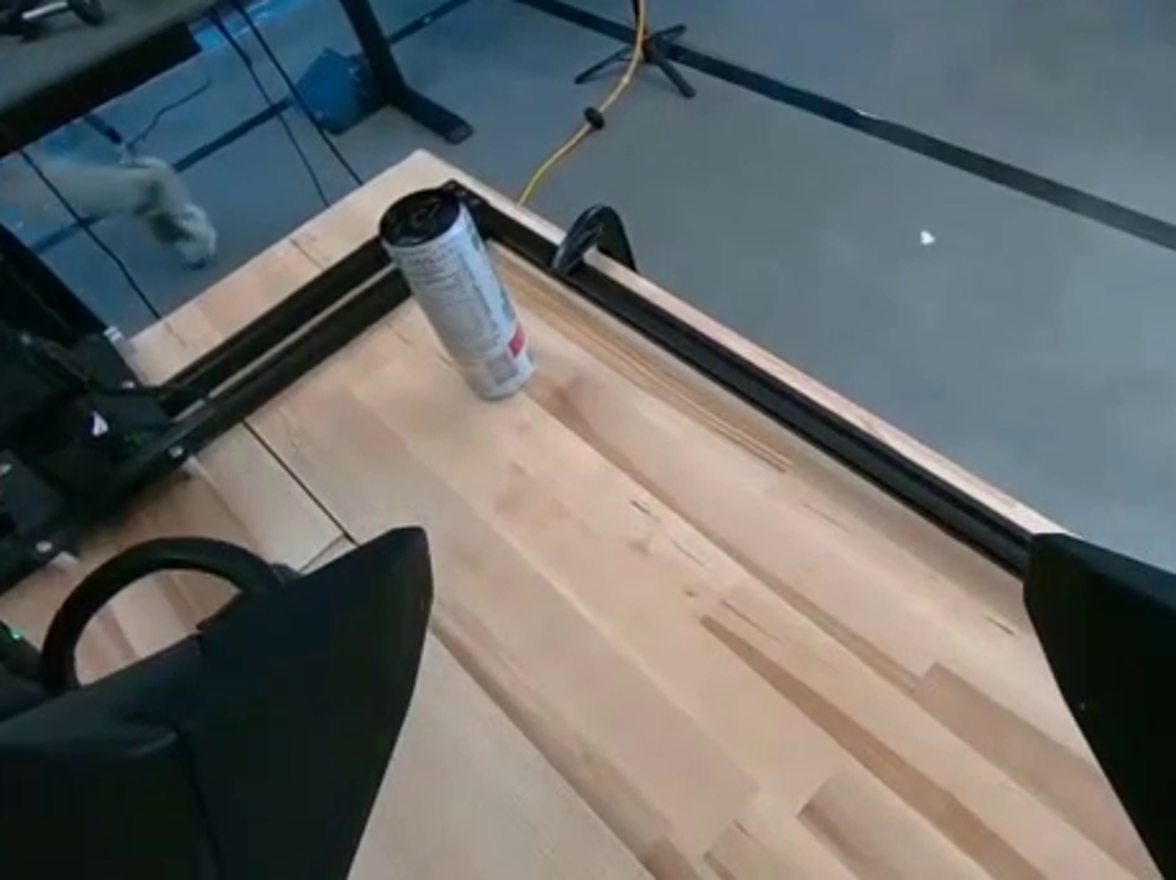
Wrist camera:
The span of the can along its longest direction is 16cm.
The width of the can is 5cm.
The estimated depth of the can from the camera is 52cm.
